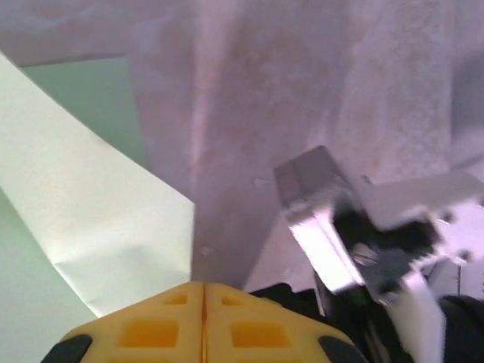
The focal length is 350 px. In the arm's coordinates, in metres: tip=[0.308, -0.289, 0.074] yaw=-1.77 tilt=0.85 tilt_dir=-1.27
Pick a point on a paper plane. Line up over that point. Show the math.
Paper plane: pixel (58, 188)
Where the gripper would land: (100, 251)
Error right in the image ≈ -0.015 m
Error up in the image ≈ 0.025 m
Image right, in the arm's axes = (cos(yaw), sin(yaw)) = (cos(-1.77), sin(-1.77)) = (-0.198, -0.980)
Image up, in the arm's axes = (-sin(yaw), cos(yaw)) = (0.980, -0.198)
Move = error right × image right + error up × image up = -0.015 × (-0.198, -0.980) + 0.025 × (0.980, -0.198) = (0.027, 0.010) m
New position = tip + move = (0.308, -0.289) + (0.027, 0.010) = (0.335, -0.279) m
Distance to move = √(0.027² + 0.010²) = 0.029 m
Lined up to begin with (within 0.02 m)? 0.029 ≥ 0.02, so no
